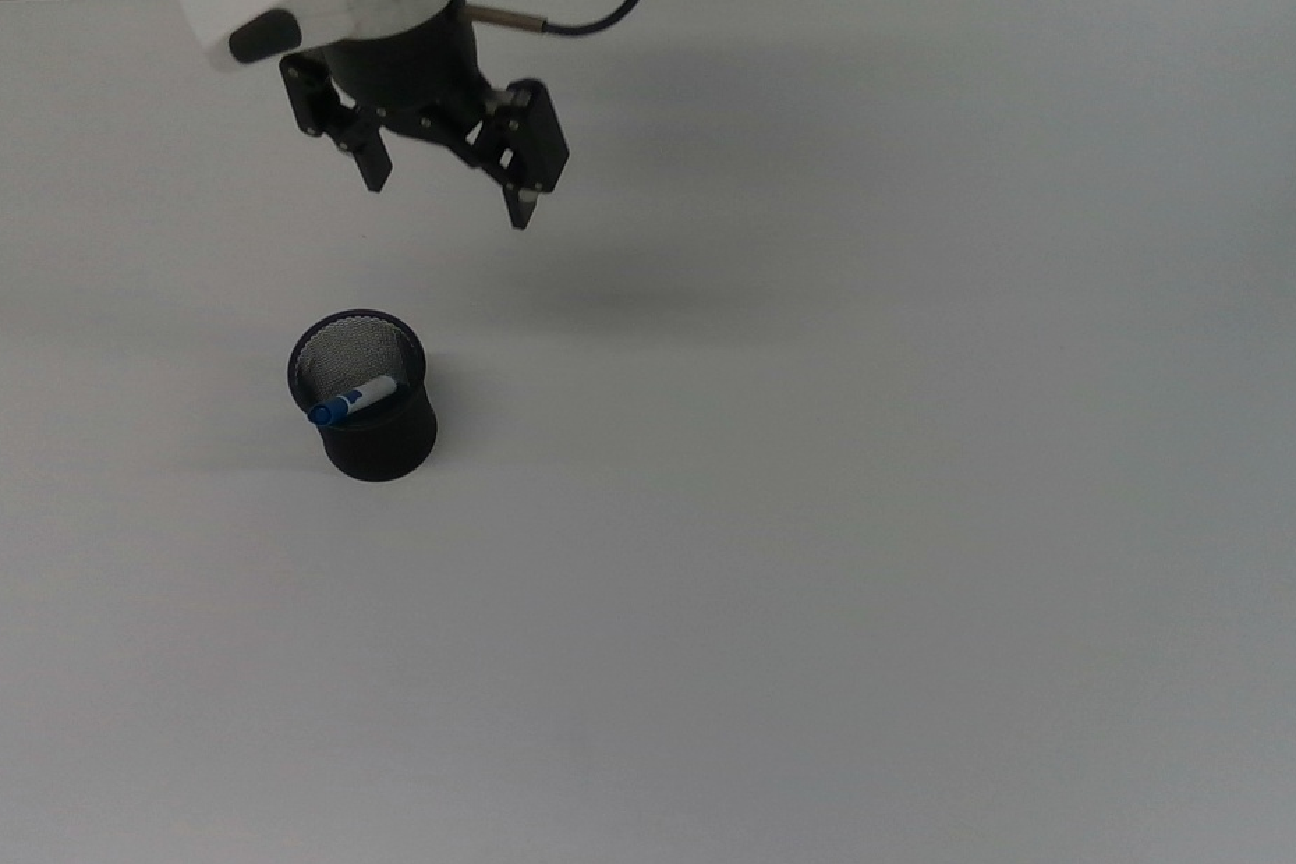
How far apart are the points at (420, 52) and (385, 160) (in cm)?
15.9
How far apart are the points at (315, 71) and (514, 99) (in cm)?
11.6
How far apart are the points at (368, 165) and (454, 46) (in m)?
0.137
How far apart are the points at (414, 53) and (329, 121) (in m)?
0.131
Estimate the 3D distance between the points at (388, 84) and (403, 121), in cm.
6.6
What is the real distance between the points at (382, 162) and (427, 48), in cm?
15.8
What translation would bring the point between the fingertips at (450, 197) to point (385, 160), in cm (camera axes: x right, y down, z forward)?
-3.9, -2.2, 0.3
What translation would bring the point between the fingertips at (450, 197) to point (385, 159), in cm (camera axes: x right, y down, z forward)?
-3.9, -2.3, 0.3
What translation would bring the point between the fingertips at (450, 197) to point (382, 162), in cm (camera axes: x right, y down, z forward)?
-4.0, -2.1, 0.2
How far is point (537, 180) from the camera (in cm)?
66.0
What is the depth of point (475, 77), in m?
0.625
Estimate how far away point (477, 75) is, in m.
0.625
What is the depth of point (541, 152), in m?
0.645
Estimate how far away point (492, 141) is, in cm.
66.0
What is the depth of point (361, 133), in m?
0.669
